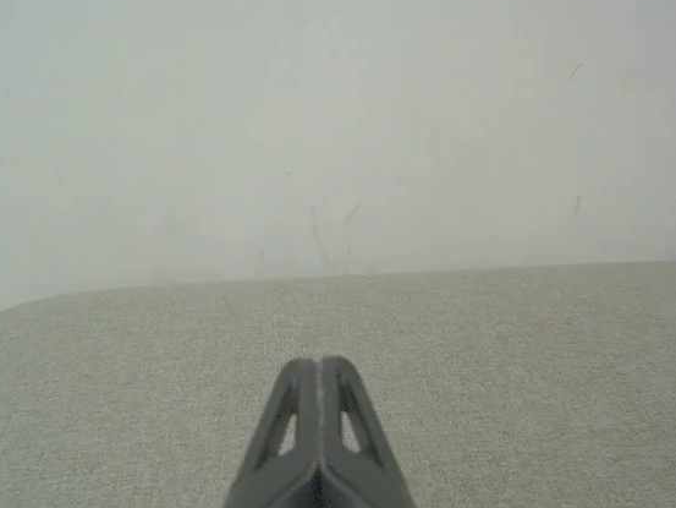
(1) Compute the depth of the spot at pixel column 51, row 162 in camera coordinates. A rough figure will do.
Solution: In this image, the depth of the spot at pixel column 51, row 162 is roughly 58 cm.
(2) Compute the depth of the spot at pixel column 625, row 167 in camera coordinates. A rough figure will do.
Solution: Measured from the camera, the spot at pixel column 625, row 167 is 61 cm away.
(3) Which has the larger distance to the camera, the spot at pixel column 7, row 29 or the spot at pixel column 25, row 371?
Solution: In terms of distance to the camera, between the spot at pixel column 7, row 29 and the spot at pixel column 25, row 371 the larger belongs to the spot at pixel column 7, row 29.
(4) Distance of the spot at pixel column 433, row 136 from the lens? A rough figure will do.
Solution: The z-distance from the camera to the spot at pixel column 433, row 136 is 59 cm.
